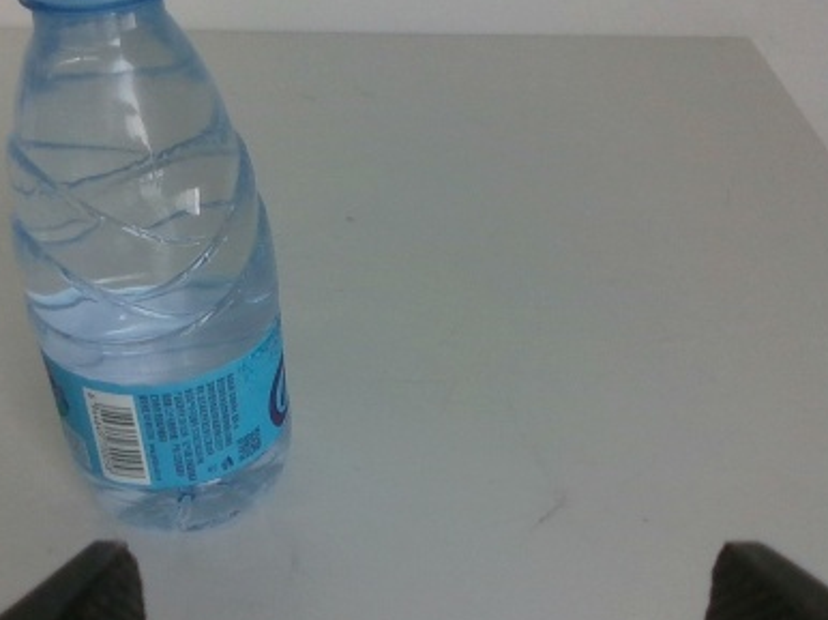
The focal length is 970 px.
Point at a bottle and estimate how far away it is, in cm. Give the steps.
Pixel: (142, 217)
Edge pixels: (19, 257), (267, 222)
Size in pixels = √((267 − 19)² + (257 − 222)²) = 250 px
Physical size ≈ 6.2 cm
Distance = focal length × physical size ÷ size in pixels = 970 × 6.2 ÷ 250 = 24.1 cm
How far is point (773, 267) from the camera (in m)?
0.397
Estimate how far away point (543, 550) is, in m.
0.279
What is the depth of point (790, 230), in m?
0.421
